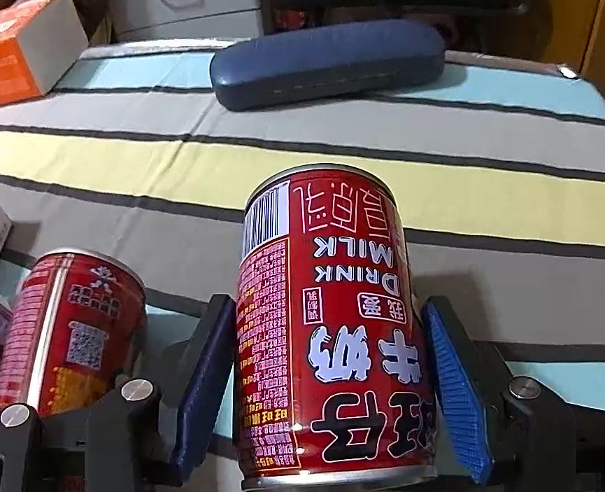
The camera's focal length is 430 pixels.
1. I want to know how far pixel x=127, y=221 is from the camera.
206 mm.
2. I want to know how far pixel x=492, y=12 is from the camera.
618 mm.
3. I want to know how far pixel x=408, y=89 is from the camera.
247 mm.
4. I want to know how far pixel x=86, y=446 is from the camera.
62 mm.
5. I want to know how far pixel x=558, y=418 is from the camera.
65 mm.
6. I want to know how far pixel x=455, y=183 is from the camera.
197 mm.
